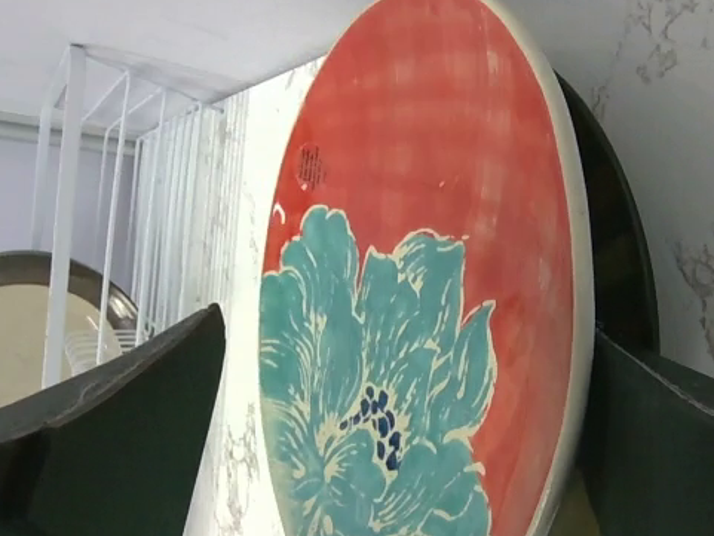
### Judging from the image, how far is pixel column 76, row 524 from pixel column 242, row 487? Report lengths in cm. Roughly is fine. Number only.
34

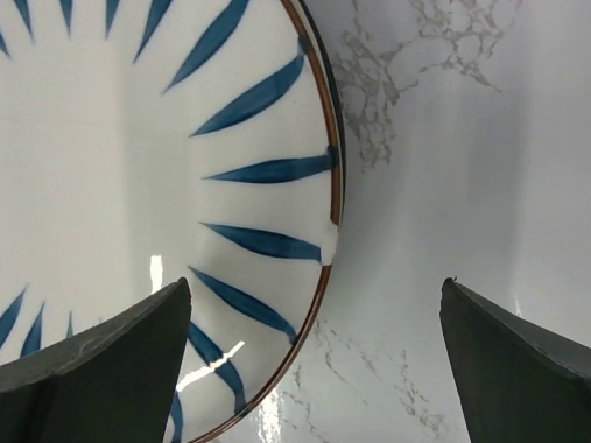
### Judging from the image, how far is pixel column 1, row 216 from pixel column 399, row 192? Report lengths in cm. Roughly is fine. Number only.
16

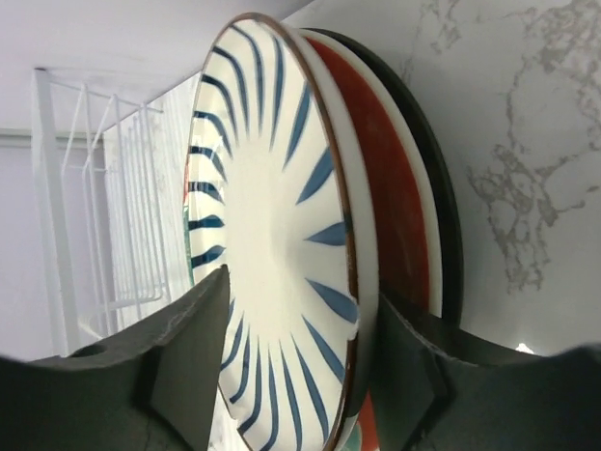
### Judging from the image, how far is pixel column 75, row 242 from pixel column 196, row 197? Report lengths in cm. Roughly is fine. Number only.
60

